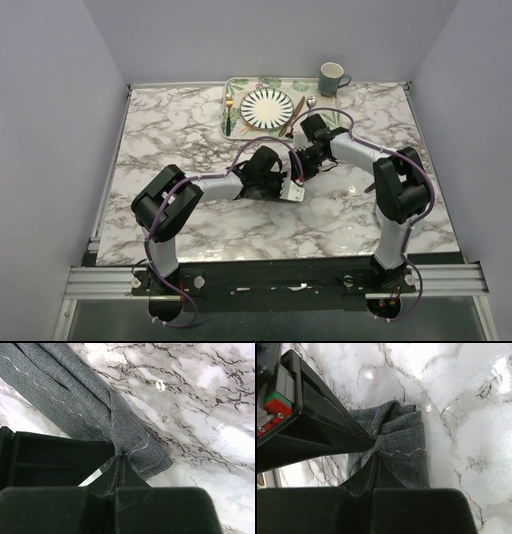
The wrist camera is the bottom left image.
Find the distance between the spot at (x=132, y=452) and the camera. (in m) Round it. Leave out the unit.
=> 0.15
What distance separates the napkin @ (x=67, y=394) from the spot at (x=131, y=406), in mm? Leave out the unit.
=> 66
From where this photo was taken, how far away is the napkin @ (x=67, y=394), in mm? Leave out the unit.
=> 157
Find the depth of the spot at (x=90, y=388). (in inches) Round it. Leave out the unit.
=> 6
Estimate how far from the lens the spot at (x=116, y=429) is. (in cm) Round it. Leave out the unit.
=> 15
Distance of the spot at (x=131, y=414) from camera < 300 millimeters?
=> yes
